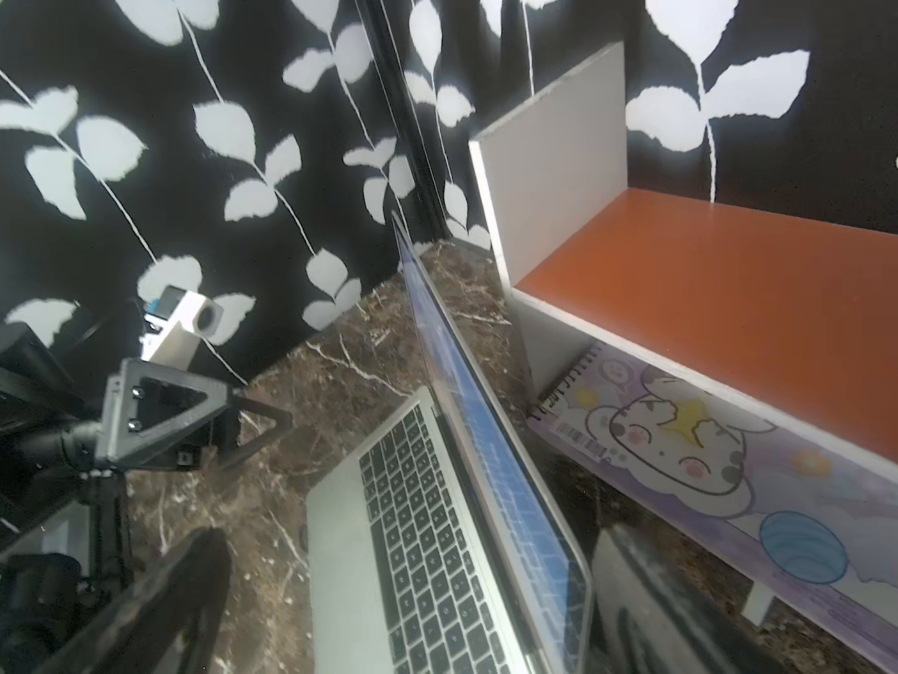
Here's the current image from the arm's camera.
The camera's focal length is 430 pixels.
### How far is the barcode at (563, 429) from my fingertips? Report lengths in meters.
About 0.307 meters.

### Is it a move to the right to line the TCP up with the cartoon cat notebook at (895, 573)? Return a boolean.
True

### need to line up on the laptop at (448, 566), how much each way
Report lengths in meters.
0.034 meters right and 0.266 meters down.

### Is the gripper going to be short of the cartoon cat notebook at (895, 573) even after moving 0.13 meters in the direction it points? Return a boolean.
False

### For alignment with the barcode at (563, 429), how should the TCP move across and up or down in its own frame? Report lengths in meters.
0.131 meters right and 0.168 meters down.

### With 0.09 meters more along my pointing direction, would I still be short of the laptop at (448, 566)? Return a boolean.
True

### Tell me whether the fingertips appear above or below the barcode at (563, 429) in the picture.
Below.

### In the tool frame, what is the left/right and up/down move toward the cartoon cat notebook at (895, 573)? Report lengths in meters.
0.270 meters right and 0.144 meters down.

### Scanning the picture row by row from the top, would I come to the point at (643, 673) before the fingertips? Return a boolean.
False.

